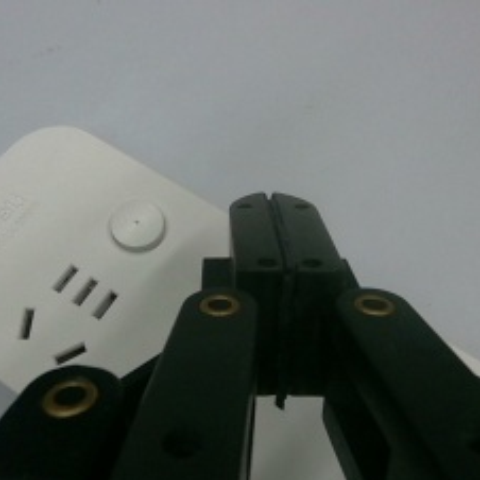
Input: Counting items across the picture from one side, which side, right or left, should you count from for the round button near (136, 219) to be counted before the power strip?
Output: right
Input: From the camera's view, which side of the power strip should I push, right or left, to slide it away from the round button near (136, 219)?
Output: right
